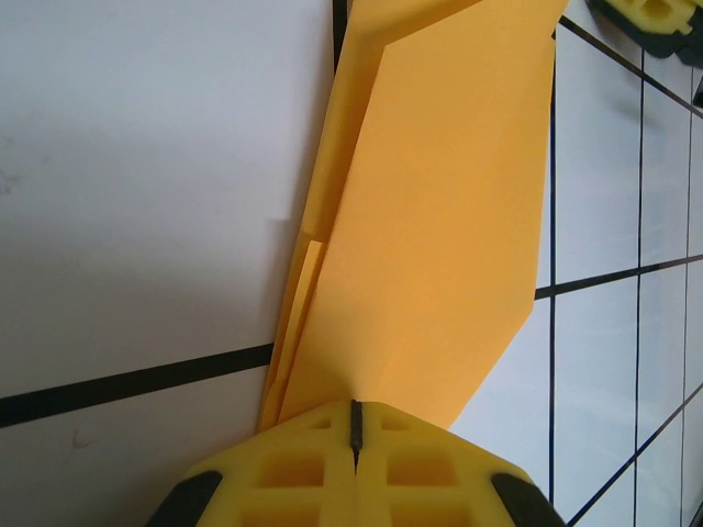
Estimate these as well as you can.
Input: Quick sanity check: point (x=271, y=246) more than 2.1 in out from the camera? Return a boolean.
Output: True
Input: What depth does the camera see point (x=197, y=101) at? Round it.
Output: Maybe 3 in.
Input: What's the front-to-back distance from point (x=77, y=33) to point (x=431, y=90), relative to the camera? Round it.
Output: by 2 in
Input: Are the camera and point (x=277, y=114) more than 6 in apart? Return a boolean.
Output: False
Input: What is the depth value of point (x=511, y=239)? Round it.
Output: That's 6 in.
